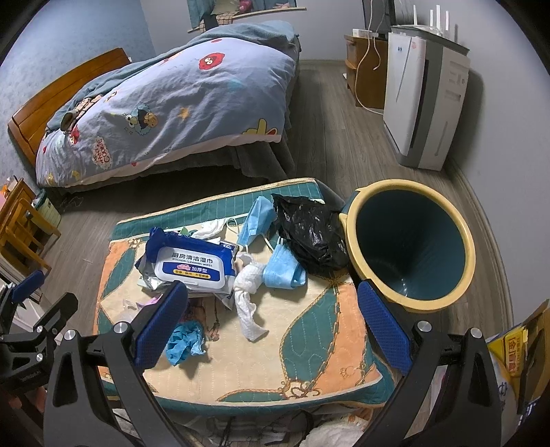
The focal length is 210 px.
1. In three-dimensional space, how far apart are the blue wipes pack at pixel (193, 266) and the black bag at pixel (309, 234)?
16.6 cm.
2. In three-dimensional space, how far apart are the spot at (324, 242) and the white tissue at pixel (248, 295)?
13.0 cm.
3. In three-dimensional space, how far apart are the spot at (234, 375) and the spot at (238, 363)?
1.9 cm.
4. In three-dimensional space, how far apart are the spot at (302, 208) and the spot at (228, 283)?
15.7 cm.
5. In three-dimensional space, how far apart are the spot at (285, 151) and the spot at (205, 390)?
63.8 cm.
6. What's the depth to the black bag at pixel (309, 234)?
29.1 cm.
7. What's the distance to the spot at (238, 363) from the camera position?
24.4 cm.
